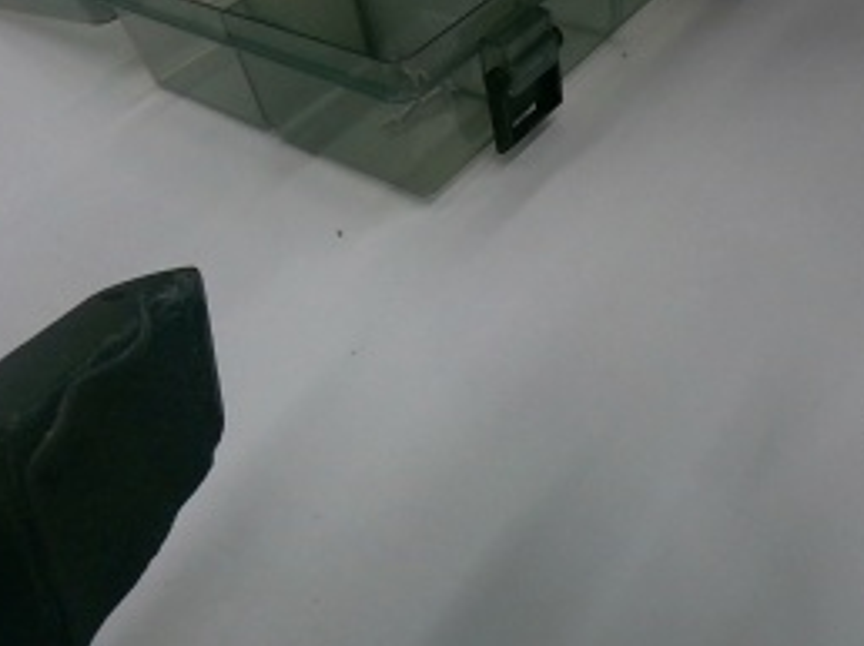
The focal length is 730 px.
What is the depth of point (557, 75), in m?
0.200
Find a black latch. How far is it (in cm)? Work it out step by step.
Pixel: (520, 48)
Endpoints: (522, 15), (522, 138)
Span in the image = 138 - 15 = 123 px
Physical span ≈ 3.2 cm
Depth = focal length · physical span / span in the image = 730 · 3.2 / 123 = 19.0 cm
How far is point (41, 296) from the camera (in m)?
0.189
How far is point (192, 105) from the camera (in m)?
0.240
